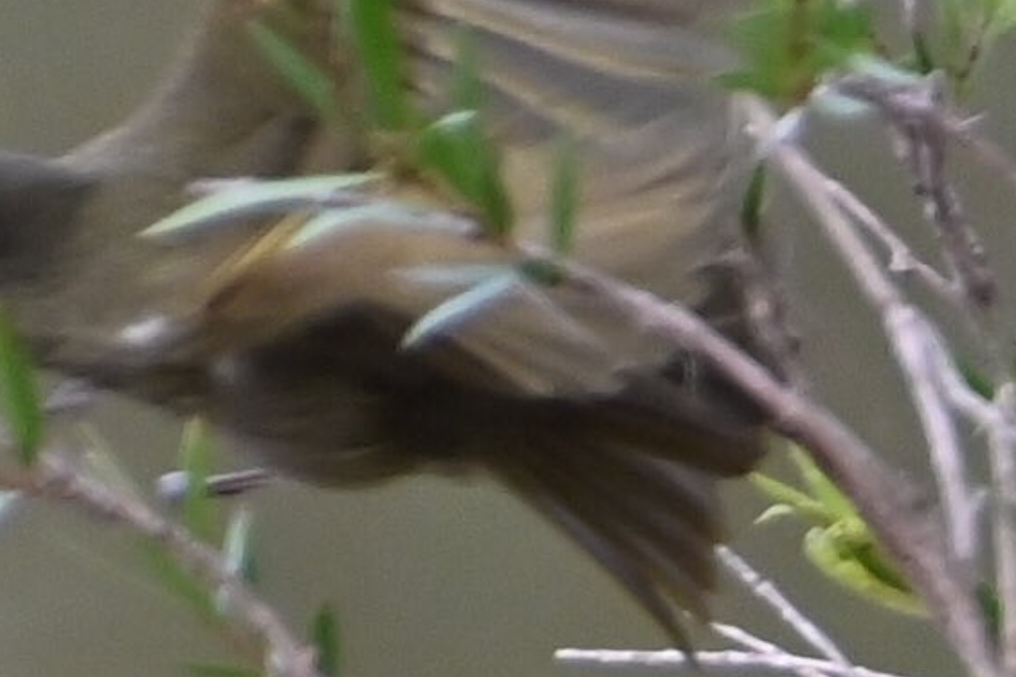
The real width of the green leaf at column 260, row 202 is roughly 0.005 metres.
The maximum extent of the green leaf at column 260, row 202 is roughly 0.034 metres.
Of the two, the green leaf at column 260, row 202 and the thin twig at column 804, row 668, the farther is the thin twig.
